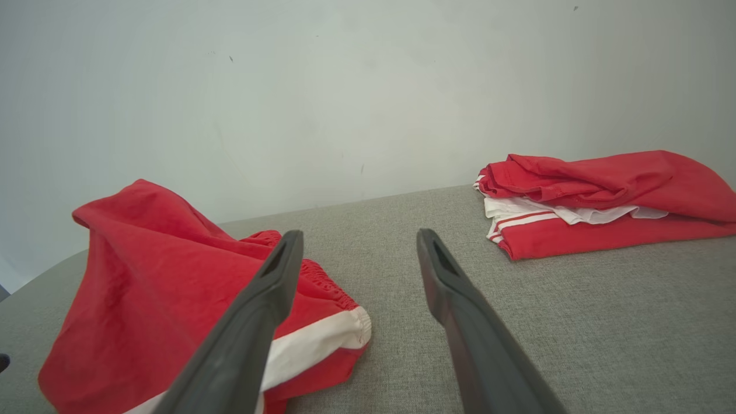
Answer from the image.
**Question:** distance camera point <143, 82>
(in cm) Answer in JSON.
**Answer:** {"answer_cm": 52.9}

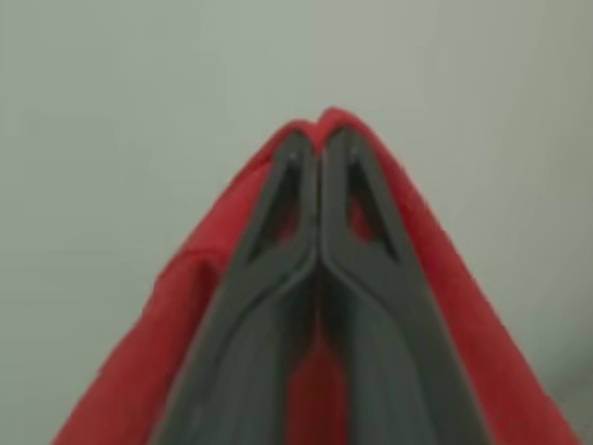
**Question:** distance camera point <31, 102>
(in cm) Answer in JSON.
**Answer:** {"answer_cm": 39.9}

